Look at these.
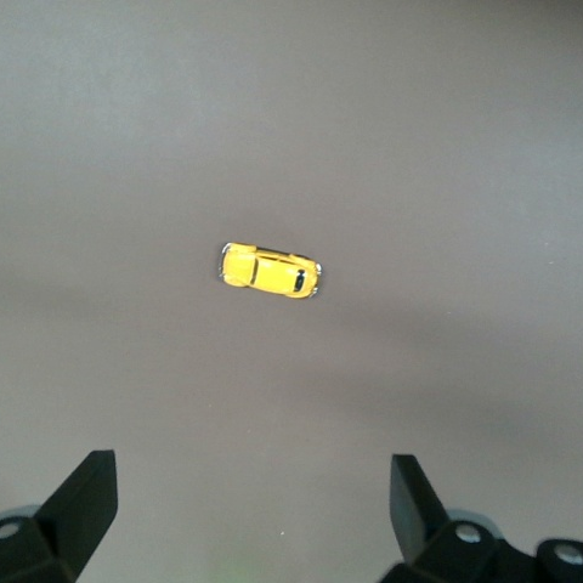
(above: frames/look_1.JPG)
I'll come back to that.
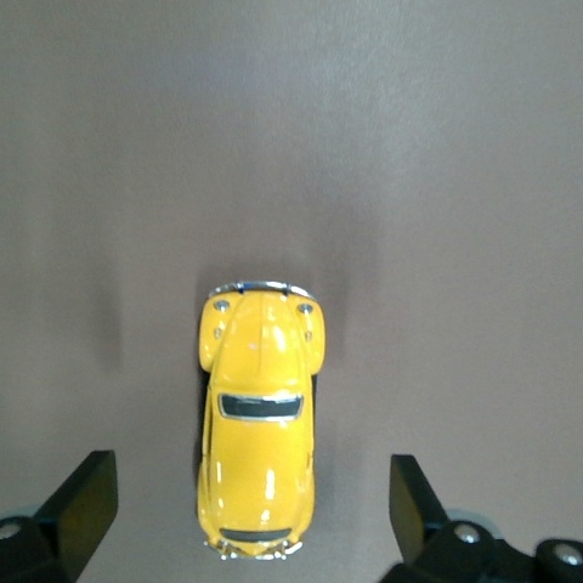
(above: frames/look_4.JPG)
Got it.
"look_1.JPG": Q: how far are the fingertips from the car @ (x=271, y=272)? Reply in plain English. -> The Euclidean distance from the gripper fingertips to the car @ (x=271, y=272) is 35.3 cm.
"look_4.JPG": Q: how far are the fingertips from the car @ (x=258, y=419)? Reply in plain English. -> The Euclidean distance from the gripper fingertips to the car @ (x=258, y=419) is 1.6 cm.
